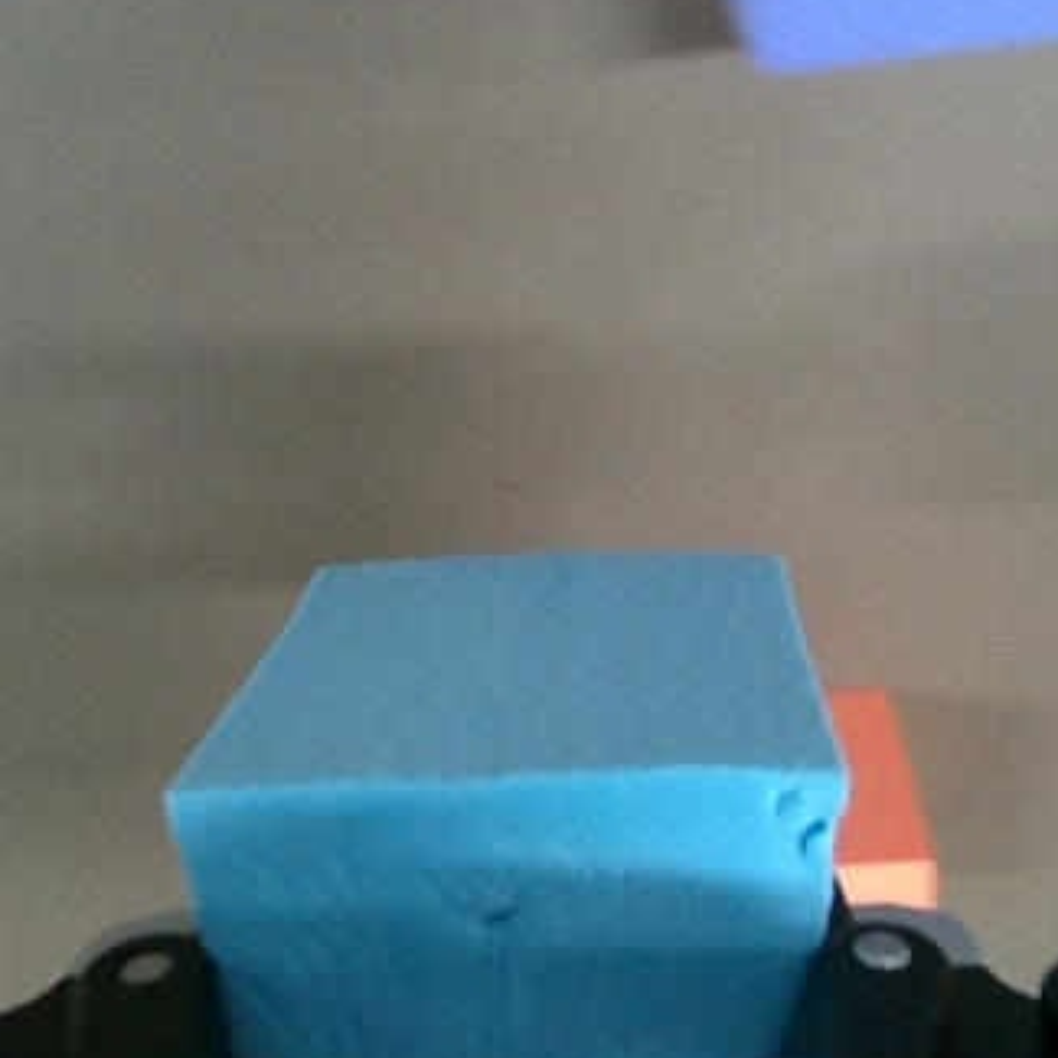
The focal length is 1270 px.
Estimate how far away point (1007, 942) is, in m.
0.38
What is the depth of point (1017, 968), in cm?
38.5
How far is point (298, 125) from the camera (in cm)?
27.2
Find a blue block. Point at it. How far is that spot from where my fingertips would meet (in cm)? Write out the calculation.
Where the fingertips would meet: at (548, 837), depth ≈ 16.4 cm
Blue block: at (504, 827), depth ≈ 11.1 cm
Ahead = object depth - fingertip depth = 11.1 - 16.4 = -5.3 cm
Right of the fingertips ≈ 0.0 cm
Down from the fingertips ≈ -2.0 cm
Total distance = √(ahead² + right² + down²) = √((-5.3)² + 0.0² + (-2.0)²) = 5.7 cm
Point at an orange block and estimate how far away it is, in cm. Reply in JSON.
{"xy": [880, 847], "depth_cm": 29.4}
